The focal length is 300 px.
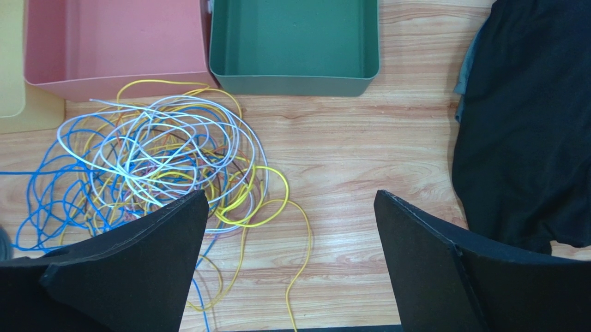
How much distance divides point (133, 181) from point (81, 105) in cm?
12.8

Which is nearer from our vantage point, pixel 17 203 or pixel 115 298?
pixel 115 298

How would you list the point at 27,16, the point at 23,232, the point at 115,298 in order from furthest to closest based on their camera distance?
the point at 23,232, the point at 27,16, the point at 115,298

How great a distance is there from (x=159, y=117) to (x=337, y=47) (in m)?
0.240

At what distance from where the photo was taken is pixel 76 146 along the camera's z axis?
36.5 cm

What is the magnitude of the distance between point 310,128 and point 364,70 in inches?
3.87

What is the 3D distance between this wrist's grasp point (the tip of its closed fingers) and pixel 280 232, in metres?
0.212

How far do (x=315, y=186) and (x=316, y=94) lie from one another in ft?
0.365

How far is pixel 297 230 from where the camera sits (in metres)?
0.351

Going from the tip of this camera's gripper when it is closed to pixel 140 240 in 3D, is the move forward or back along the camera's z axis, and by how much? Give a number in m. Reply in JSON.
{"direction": "back", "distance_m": 0.064}

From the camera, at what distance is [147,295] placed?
0.291 feet

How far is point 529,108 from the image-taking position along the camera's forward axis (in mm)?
318

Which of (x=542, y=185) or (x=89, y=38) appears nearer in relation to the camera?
(x=542, y=185)

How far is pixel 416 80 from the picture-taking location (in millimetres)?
375

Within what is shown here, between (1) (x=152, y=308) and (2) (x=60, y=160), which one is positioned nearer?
(1) (x=152, y=308)

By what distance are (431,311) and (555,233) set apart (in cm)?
34.0

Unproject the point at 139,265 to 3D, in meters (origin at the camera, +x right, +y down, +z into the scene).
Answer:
(-0.043, 0.029, 0.084)

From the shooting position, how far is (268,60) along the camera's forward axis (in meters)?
0.377

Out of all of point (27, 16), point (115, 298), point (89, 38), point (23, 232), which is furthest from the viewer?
point (89, 38)

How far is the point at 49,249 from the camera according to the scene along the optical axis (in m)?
0.349

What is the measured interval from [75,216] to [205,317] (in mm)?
197

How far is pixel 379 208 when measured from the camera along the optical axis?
14.1cm

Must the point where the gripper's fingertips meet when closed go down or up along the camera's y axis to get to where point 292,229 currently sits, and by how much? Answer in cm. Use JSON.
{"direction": "down", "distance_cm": 6.0}

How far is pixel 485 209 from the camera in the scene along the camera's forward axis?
1.128ft

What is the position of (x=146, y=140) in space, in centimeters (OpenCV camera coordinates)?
(-17.8, -3.0, 36.3)

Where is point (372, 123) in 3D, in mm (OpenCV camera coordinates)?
(100, -51, 368)

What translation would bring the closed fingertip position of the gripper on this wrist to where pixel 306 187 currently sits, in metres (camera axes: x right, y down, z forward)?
(0.018, 0.010, 0.208)
